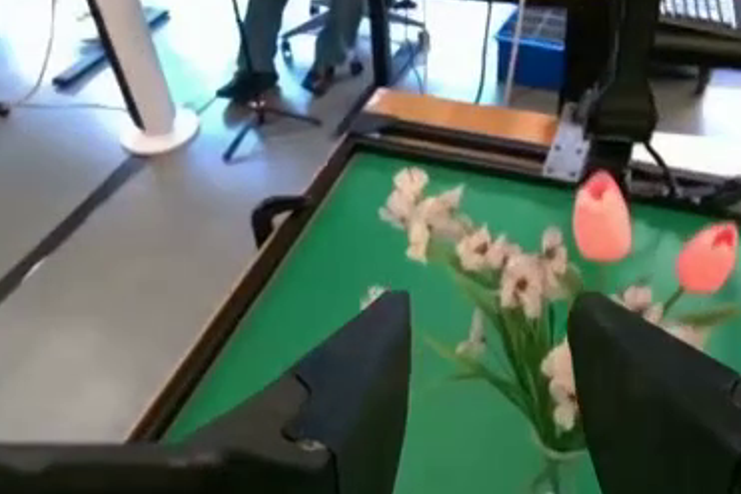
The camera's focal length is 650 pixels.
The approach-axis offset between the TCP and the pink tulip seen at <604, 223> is 0.25 m.
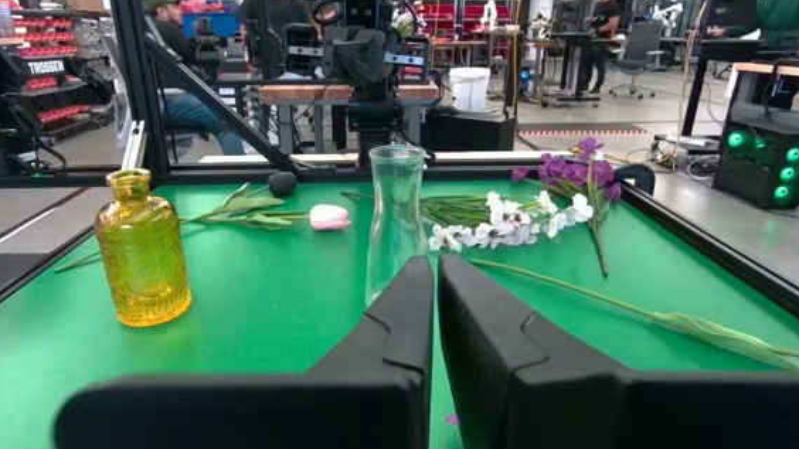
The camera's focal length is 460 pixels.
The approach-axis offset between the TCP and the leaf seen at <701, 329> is 0.21 m.
